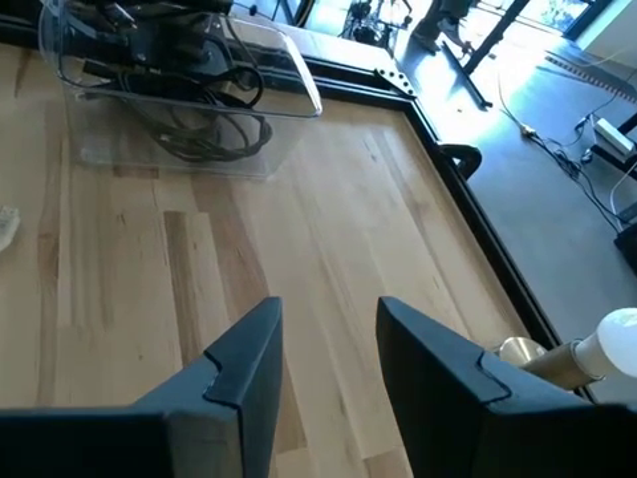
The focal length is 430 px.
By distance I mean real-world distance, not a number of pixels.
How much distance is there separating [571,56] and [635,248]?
2.904 metres

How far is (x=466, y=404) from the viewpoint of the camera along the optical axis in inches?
2.48

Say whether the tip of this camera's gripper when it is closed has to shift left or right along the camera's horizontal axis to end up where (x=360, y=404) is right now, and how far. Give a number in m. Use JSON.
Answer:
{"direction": "right", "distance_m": 0.031}

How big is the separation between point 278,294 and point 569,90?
14.493 feet

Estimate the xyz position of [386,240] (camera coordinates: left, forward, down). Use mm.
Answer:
(-80, 515, 2)

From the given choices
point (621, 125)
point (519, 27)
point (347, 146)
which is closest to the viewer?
point (347, 146)

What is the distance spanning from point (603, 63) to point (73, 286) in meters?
5.802

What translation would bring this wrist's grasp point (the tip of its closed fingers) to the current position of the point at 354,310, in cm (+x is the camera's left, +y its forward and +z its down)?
(-3.1, 32.6, 5.3)

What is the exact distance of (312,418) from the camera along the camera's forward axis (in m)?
0.351

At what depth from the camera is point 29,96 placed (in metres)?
0.416

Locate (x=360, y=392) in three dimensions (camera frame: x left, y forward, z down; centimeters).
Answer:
(-3.7, 38.5, 13.7)

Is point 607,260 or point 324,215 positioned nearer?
point 324,215

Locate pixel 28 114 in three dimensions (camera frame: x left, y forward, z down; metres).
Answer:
(0.284, 0.402, -0.121)

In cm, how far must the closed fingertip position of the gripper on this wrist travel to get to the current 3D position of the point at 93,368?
26.6

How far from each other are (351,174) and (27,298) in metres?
0.384

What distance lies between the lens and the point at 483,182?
2431mm

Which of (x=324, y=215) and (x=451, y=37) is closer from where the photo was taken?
(x=324, y=215)

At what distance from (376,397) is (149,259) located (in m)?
0.237

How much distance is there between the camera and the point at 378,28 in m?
2.906

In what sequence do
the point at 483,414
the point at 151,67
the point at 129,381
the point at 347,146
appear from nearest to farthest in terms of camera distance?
the point at 483,414 → the point at 129,381 → the point at 151,67 → the point at 347,146

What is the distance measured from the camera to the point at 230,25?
19.96 inches

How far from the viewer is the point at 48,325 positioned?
0.304 meters

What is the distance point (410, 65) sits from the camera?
2.950 m

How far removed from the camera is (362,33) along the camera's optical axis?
2762mm

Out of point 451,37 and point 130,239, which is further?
point 451,37

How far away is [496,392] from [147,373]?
0.308 m

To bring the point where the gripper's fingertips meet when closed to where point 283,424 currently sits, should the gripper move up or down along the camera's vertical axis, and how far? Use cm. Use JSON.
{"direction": "down", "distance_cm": 12.9}
